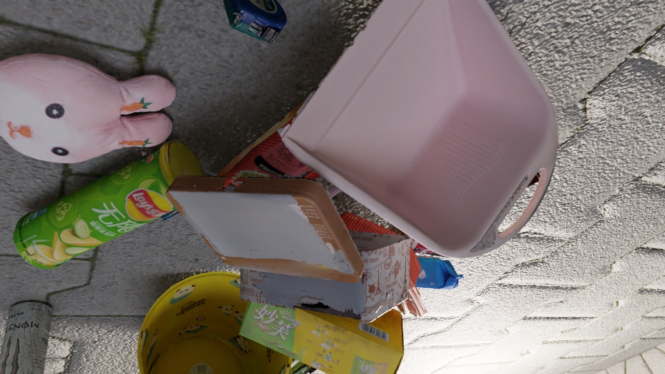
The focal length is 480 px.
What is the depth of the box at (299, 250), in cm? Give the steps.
Edges: (166, 196), (408, 241)
True size across the view ≈ 26.7 cm
Size in the image = √((408 − 166)² + (241 − 196)²) = 246 px
Distance from the camera = focal length × true size / size in the image = 480 × 26.7 / 246 = 52.1 cm
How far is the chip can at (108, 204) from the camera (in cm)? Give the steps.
Edges: (19, 253), (198, 161)
True size across the view ≈ 22.8 cm
Size in the image = √((198 − 19)² + (253 − 161)²) = 201 px
Distance from the camera = focal length × true size / size in the image = 480 × 22.8 / 201 = 54.4 cm
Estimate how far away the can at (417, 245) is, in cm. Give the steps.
Edges: (388, 224), (441, 256)
True size across the view ≈ 10.0 cm
Size in the image = √((441 − 388)² + (256 − 224)²) = 62 px
Distance from the camera = focal length × true size / size in the image = 480 × 10.0 / 62 = 77.4 cm
